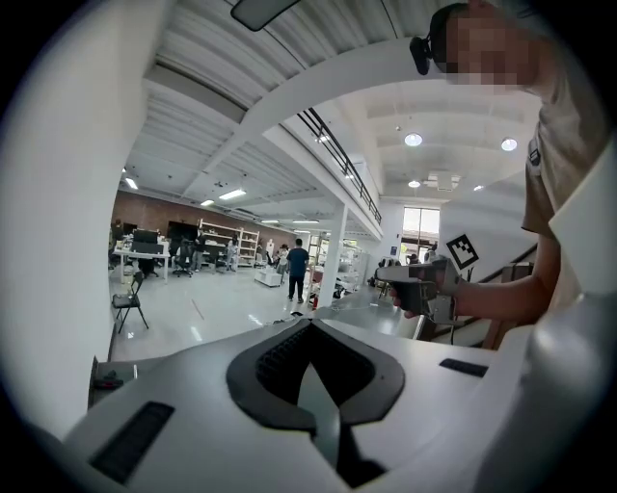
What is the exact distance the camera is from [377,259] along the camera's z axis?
23.385ft

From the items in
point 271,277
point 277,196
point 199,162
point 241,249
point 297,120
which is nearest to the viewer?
point 297,120

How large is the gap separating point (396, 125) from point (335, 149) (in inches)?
121.18

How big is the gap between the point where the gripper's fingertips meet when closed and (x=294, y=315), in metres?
2.765

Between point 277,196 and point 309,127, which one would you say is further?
point 277,196

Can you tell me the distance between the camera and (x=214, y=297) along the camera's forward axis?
308.2 centimetres

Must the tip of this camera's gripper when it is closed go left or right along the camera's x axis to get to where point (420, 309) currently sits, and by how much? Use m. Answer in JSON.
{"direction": "right", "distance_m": 0.216}

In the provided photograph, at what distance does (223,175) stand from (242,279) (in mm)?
3598

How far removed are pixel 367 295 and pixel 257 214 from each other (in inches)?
219.28

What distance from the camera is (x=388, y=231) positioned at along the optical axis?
7.028 meters

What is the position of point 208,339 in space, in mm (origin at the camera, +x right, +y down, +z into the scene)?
(-1435, 1314, 1649)

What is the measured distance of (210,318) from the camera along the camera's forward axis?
2194mm

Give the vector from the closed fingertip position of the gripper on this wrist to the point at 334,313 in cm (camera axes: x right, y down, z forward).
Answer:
(52.5, 131.6, 277.3)

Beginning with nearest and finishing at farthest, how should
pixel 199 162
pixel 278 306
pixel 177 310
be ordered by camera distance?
1. pixel 177 310
2. pixel 199 162
3. pixel 278 306

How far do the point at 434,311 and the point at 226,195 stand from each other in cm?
406.4

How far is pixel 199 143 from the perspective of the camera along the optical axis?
1751mm

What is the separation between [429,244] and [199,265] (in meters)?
10.117

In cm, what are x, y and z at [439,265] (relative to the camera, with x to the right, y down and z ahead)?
(23.1, 3.0, 20.6)

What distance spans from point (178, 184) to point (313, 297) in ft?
17.331

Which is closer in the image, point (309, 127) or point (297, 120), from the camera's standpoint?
point (297, 120)

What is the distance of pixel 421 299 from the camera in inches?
9.33

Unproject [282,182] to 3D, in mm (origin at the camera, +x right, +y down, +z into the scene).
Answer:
(-584, -1508, 3125)

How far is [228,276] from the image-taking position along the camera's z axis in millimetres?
5024

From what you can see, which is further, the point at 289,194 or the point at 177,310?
the point at 289,194

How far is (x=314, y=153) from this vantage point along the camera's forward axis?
197.2 cm

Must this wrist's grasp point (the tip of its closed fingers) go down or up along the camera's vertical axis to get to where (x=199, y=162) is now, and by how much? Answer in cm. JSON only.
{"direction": "up", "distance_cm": 181.5}

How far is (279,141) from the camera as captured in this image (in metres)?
1.518
